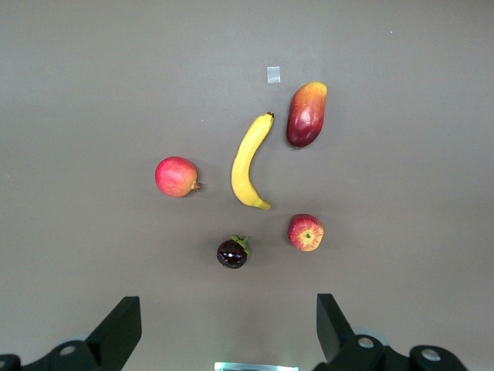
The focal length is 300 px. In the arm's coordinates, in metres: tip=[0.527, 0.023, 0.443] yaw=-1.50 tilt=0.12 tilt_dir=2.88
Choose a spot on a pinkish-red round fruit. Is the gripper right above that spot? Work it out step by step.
Pinkish-red round fruit: at (175, 174)
Where the gripper would land: (253, 174)
Gap right in the image: about -0.139 m
Gap up in the image: about 0.013 m
Image right, in the arm's axes = (cos(yaw), sin(yaw)) = (cos(-1.50), sin(-1.50)) = (0.071, -0.997)
Image up, in the arm's axes = (-sin(yaw), cos(yaw)) = (0.997, 0.071)
Move = gap right * image right + gap up * image up = -0.139 * (0.071, -0.997) + 0.013 * (0.997, 0.071) = (0.003, 0.140) m
Goal = tip + move = (0.527, 0.023) + (0.003, 0.140) = (0.530, 0.163) m
Distance to move = sqrt(0.003^2 + 0.140^2) = 0.140 m
Lined up (within 0.02 m)? 0.140 >= 0.02, so no
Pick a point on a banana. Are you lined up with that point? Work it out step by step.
Banana: at (244, 189)
Where the gripper would land: (253, 174)
Gap right in the image: about -0.017 m
Gap up in the image: about -0.024 m
Image right, in the arm's axes = (cos(yaw), sin(yaw)) = (cos(-1.50), sin(-1.50)) = (0.071, -0.997)
Image up, in the arm's axes = (-sin(yaw), cos(yaw)) = (0.997, 0.071)
Move = gap right * image right + gap up * image up = -0.017 * (0.071, -0.997) + (-0.024) * (0.997, 0.071) = (-0.025, 0.015) m
Goal = tip + move = (0.527, 0.023) + (-0.025, 0.015) = (0.502, 0.038) m
Distance to move = sqrt((-0.025)^2 + 0.015^2) = 0.029 m
Lined up (within 0.02 m)? 0.029 >= 0.02, so no
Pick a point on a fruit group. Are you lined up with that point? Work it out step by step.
Fruit group: at (306, 114)
Where the gripper would land: (253, 174)
Gap right in the image: about 0.096 m
Gap up in the image: about 0.114 m
Image right, in the arm's axes = (cos(yaw), sin(yaw)) = (cos(-1.50), sin(-1.50)) = (0.071, -0.997)
Image up, in the arm's axes = (-sin(yaw), cos(yaw)) = (0.997, 0.071)
Move = gap right * image right + gap up * image up = 0.096 * (0.071, -0.997) + 0.114 * (0.997, 0.071) = (0.120, -0.088) m
Goal = tip + move = (0.527, 0.023) + (0.120, -0.088) = (0.647, -0.065) m
Distance to move = sqrt(0.120^2 + (-0.088)^2) = 0.149 m
Lined up (within 0.02 m)? 0.149 >= 0.02, so no
